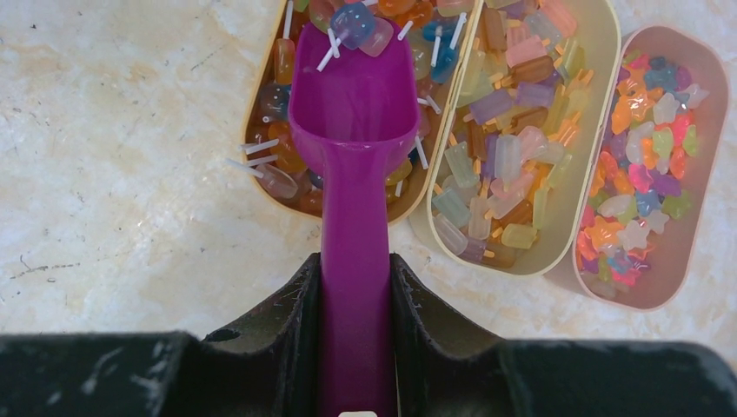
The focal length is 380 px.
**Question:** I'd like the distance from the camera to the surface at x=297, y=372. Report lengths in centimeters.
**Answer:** Approx. 7.4 cm

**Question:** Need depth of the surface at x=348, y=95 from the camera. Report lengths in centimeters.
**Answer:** Approx. 19.8 cm

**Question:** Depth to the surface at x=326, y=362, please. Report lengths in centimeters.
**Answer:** Approx. 10.2 cm

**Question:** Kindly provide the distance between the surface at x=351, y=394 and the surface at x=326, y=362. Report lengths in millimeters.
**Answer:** Approx. 11 mm

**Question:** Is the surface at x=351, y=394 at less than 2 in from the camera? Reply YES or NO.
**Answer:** NO

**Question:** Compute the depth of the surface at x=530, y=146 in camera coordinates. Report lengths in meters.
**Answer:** Approx. 0.235 m

